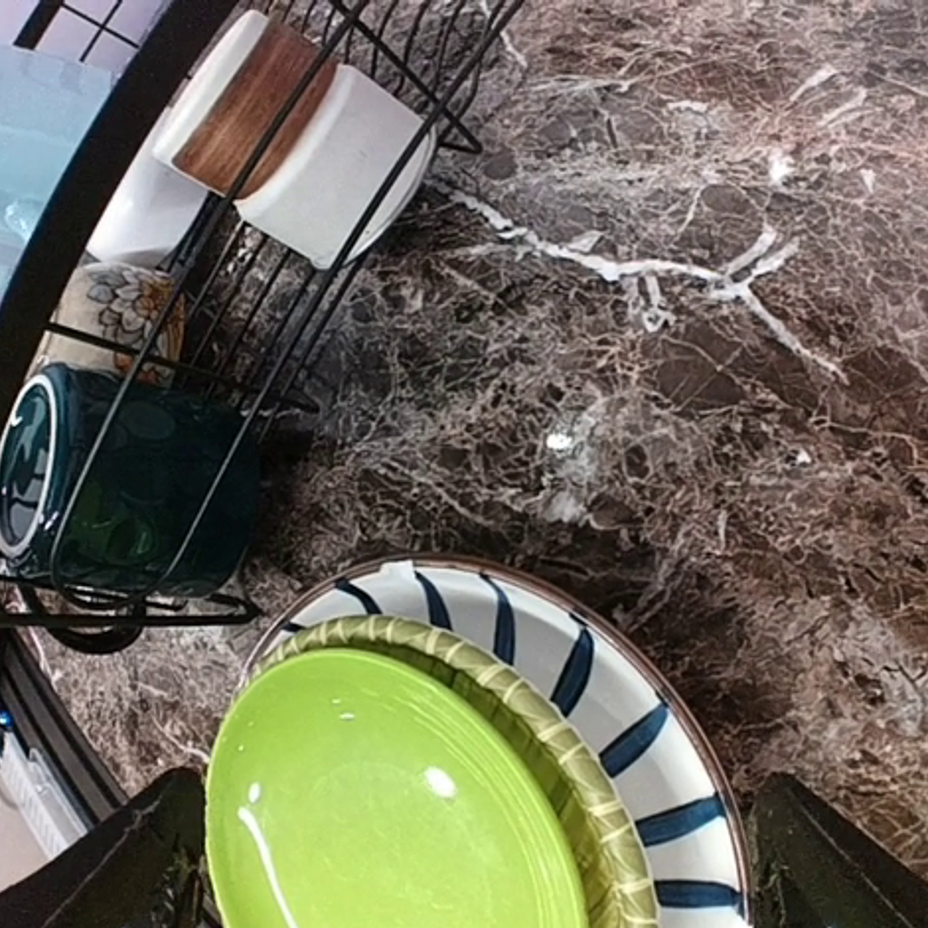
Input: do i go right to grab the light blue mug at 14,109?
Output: no
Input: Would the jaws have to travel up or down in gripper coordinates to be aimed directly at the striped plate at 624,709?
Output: down
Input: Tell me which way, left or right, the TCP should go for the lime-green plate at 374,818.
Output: left
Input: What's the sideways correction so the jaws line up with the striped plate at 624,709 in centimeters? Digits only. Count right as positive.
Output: 3.8
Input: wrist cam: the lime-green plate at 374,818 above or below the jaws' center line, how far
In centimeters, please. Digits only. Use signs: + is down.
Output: 9.0
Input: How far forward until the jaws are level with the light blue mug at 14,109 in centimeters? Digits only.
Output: 15.4
